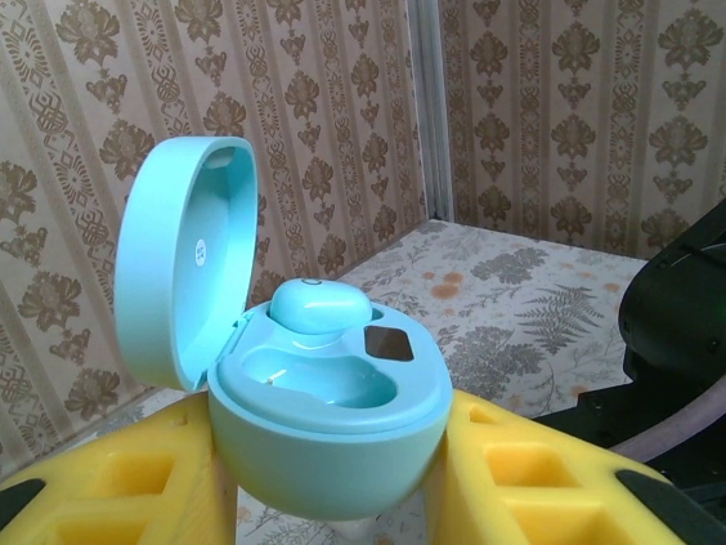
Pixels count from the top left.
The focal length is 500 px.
<question>Suppose a robot labels objects in order along a horizontal pass, and the lid gets a later label than the earbud @ (307, 305). Did it start at the right or left?</question>
<answer>Right</answer>
<question>If an object at the centre and the lid were listed from left to right, would the lid be listed after or before the centre object?</question>
<answer>Before</answer>
